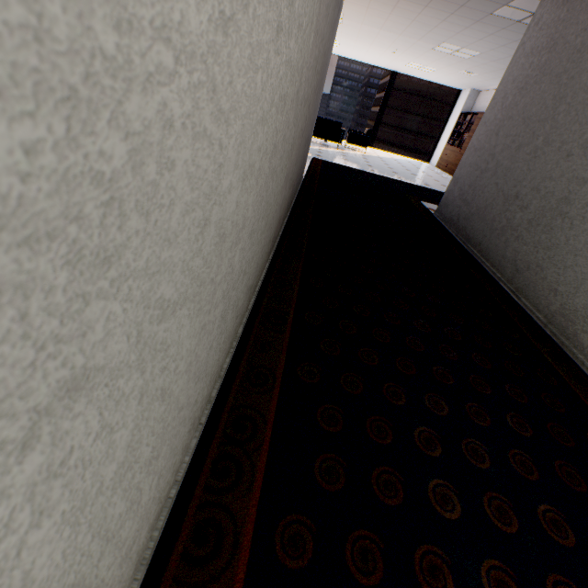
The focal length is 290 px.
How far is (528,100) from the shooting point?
330cm

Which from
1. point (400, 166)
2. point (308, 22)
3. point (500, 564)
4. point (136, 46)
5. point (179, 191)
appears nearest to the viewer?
point (136, 46)

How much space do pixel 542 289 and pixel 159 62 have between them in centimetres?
316

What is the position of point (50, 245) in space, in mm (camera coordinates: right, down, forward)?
(-185, -37, 223)

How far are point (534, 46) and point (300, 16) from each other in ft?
13.8

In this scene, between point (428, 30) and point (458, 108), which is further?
point (458, 108)

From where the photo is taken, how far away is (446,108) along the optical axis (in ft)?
193

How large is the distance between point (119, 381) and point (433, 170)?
13766 millimetres

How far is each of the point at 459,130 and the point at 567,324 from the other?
12789 mm

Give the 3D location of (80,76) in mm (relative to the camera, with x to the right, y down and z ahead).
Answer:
(-154, -157, 212)

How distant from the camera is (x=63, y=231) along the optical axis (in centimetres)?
23

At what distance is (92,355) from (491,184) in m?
4.43

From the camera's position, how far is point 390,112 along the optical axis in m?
60.2

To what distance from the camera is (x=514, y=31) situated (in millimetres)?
5445

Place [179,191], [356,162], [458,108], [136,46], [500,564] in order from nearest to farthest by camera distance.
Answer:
[136,46], [179,191], [500,564], [356,162], [458,108]

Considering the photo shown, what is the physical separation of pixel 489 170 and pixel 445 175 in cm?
850

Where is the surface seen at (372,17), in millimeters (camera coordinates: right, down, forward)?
(1811, -6364, 6777)

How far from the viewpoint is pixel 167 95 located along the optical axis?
12.9 inches

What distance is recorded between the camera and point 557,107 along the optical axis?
2861 millimetres

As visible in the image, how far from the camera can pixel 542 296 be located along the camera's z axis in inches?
98.1

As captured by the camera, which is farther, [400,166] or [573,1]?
[400,166]

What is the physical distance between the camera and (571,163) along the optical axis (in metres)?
2.54

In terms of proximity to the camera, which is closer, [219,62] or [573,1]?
[219,62]
